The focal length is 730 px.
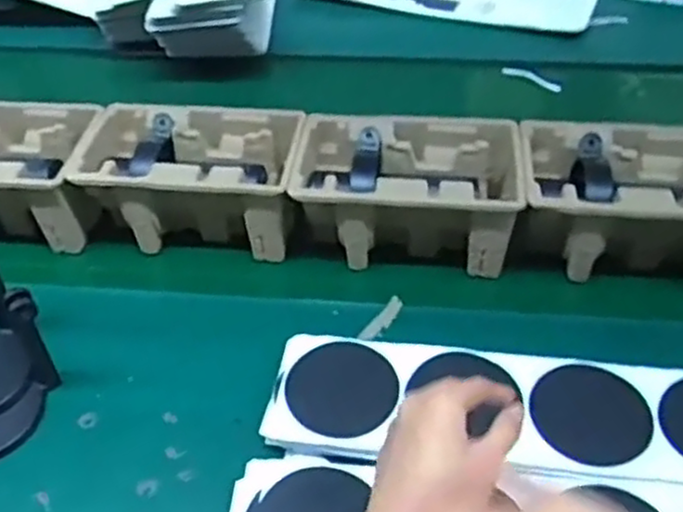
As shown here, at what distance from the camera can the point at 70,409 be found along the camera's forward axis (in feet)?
2.09

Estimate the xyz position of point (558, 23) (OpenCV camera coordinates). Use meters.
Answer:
(0.338, -0.363, 1.133)

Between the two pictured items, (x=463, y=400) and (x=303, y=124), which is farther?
(x=303, y=124)

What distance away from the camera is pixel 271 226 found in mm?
742

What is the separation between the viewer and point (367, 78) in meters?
1.25

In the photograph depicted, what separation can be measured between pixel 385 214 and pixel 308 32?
23.87 inches

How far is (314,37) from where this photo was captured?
1239 mm

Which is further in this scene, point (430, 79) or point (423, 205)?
point (430, 79)

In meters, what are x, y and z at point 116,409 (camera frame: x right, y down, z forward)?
(-0.197, 0.134, 0.635)

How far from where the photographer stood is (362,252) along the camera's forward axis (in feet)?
2.45

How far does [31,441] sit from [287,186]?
0.32 metres

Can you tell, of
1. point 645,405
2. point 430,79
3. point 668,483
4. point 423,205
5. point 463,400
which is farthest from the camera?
point 430,79

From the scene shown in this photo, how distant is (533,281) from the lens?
0.76 meters

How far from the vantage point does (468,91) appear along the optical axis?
1.19 meters

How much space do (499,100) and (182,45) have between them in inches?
19.60

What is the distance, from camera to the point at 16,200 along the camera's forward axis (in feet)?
2.54

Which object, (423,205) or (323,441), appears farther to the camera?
(423,205)

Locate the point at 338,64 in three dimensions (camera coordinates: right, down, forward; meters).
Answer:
(-0.006, -0.330, 1.252)

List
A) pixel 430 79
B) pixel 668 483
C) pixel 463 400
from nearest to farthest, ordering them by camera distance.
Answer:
1. pixel 463 400
2. pixel 668 483
3. pixel 430 79

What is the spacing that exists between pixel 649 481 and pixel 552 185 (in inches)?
10.98

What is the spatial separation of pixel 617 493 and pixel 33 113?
0.70 metres

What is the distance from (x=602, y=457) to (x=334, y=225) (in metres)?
0.33

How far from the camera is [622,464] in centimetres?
54.8
